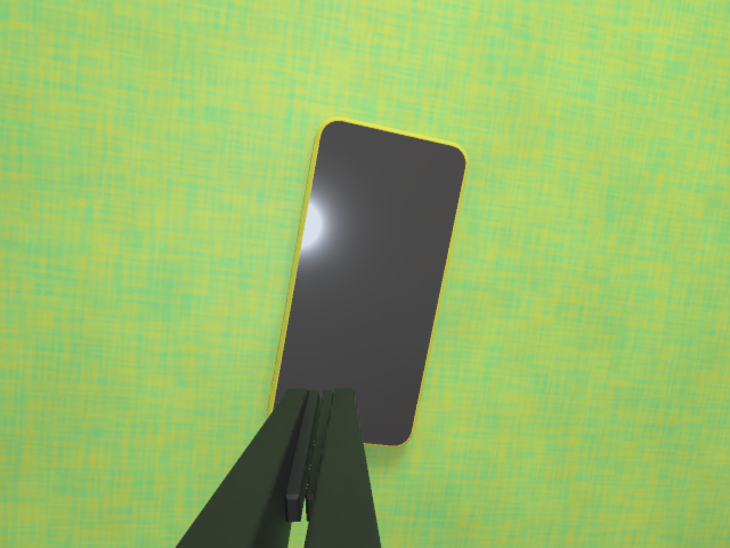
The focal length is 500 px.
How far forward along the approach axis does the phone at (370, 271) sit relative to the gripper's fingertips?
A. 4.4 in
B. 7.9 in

A

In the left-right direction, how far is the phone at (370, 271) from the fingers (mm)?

right: 12 mm

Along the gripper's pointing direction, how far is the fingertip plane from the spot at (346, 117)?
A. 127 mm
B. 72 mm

A

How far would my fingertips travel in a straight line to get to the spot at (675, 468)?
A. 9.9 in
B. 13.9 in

A

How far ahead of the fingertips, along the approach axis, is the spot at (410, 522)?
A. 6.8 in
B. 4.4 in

B

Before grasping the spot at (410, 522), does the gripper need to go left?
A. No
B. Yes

A

